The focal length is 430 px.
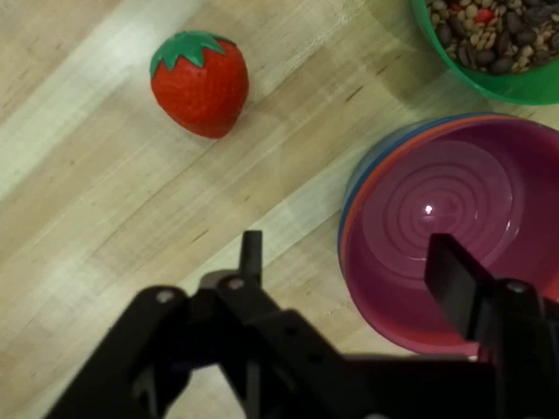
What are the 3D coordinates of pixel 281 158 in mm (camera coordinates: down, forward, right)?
(-29, 241, 1)

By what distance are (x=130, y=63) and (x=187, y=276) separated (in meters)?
0.128

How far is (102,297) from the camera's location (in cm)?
26.7

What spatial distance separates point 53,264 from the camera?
25.7cm

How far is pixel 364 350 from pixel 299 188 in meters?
0.130

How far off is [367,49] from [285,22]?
0.146ft

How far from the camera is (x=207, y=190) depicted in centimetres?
24.6

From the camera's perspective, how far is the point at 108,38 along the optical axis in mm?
212

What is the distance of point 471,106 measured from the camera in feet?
0.781

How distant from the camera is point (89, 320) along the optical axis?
27.4 cm

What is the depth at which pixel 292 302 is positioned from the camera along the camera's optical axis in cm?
27.8

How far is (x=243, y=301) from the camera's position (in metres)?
0.111

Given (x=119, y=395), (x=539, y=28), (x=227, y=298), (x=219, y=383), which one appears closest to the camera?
(x=119, y=395)

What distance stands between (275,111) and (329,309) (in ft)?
0.441

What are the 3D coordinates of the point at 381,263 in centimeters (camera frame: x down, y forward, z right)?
(3.2, 25.4, 6.0)

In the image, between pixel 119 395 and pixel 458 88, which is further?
pixel 458 88

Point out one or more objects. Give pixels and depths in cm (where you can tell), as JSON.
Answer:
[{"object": "strawberry", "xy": [201, 87], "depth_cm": 18.3}, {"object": "pink bowl", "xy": [422, 192], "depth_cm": 24.0}, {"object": "blue bowl", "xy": [355, 174]}]

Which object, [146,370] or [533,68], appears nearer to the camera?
[146,370]
